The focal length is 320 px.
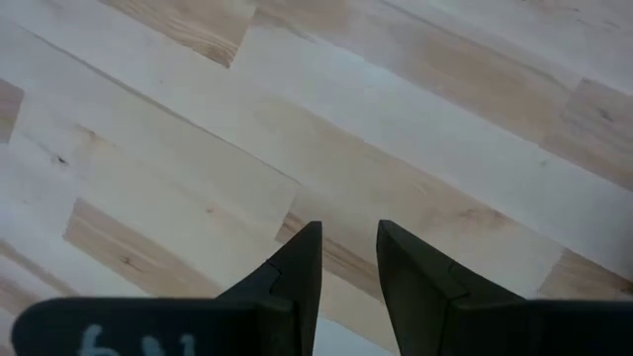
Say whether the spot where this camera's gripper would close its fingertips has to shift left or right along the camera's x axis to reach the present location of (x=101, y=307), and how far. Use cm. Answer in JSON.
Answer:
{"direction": "left", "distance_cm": 3.5}

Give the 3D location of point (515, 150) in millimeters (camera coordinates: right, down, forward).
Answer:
(116, -17, 188)

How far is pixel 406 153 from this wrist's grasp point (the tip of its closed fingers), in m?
0.11

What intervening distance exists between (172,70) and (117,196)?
10.4 centimetres

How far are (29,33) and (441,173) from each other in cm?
32.3

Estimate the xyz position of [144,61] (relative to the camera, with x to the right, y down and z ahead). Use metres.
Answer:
(-0.126, -0.085, 0.229)

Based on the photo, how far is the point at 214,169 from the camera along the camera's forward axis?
225 millimetres

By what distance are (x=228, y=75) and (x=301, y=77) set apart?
0.05 m

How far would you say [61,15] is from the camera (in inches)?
9.41

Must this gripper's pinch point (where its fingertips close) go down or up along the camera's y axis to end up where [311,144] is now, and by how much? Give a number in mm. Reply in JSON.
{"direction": "up", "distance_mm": 41}

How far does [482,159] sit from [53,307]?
0.20 meters

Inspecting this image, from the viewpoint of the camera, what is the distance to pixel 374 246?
0.686 feet

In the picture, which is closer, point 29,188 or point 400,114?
point 400,114

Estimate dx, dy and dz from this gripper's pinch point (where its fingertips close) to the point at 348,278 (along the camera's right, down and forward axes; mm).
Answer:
(9, 47, 105)

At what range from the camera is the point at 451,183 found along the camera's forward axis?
7.73 inches

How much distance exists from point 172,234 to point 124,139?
0.261 ft

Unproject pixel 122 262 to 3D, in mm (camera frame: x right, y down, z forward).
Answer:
(-154, 64, 246)

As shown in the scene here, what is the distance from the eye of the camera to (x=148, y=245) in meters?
0.24

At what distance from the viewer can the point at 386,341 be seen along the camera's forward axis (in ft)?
0.70

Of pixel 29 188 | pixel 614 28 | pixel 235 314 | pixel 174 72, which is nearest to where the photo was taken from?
pixel 235 314

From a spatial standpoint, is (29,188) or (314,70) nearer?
(314,70)

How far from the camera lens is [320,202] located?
0.21m

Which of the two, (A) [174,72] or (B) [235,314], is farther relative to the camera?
(A) [174,72]

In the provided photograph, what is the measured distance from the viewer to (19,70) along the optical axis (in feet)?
0.82

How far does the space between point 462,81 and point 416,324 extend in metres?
0.16

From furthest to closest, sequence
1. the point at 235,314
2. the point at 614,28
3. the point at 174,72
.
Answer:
1. the point at 174,72
2. the point at 614,28
3. the point at 235,314

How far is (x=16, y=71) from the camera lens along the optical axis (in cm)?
25.1
